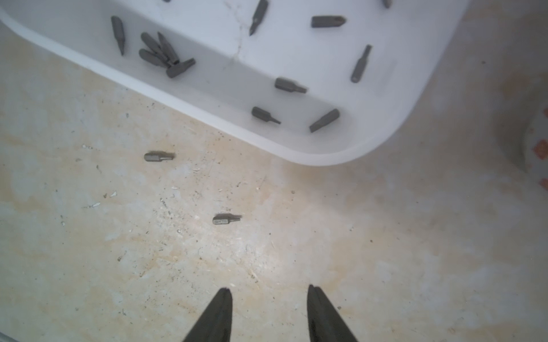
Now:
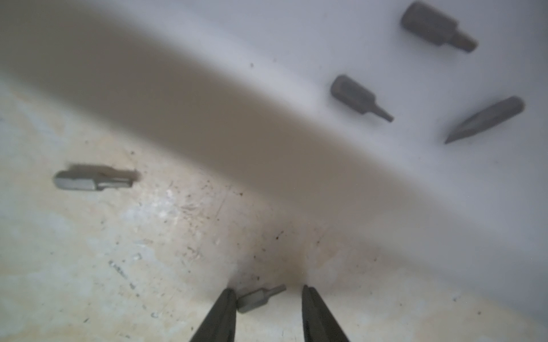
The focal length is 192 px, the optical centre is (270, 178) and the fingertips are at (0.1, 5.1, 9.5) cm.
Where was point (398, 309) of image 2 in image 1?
[314, 234]
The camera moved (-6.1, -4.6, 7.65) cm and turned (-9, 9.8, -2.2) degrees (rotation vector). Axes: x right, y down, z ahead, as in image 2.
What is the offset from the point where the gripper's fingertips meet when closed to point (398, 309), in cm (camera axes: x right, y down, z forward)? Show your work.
Match in image 1: (314, 234)
Lens distortion: small
With the camera's turn undone = (314, 234) rotated by (9, -9.8, 2.2) degrees = (278, 202)
Disparity in x = 278 - 398 = -120 px
Pixels from centre = 278 - 270 = 8 px
Depth = (focal length · move right - pixels from centre · move ahead) / disparity = (192 · (-6.1) - 8 · 7.65) / (-120) = (-1171.2 - 61.2) / (-120) = -1232.4 / (-120) = 10.3 cm
Right of the camera ≈ 6.9 cm
Down from the camera ≈ 6.6 cm
From the fingertips = (right, down, depth) - fingertips = (6.9, 6.6, 10.3) - (0.1, 5.1, 9.5) = (6.8, 1.5, 0.8) cm
Between the fingers? no
